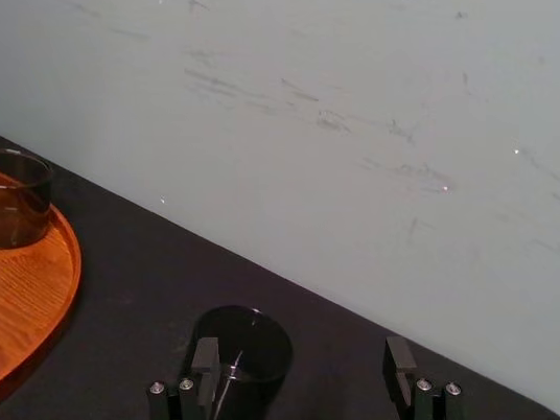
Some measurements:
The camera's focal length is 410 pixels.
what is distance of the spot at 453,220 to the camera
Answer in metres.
That's 0.384 metres.
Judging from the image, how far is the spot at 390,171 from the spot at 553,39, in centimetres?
It's about 16.2 centimetres.
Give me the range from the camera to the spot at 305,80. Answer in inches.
Somewhere near 15.2 inches.
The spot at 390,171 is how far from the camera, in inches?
It's roughly 15.3 inches from the lens.
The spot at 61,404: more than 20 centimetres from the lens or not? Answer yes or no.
Yes
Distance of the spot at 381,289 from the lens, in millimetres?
Looks like 425 millimetres.
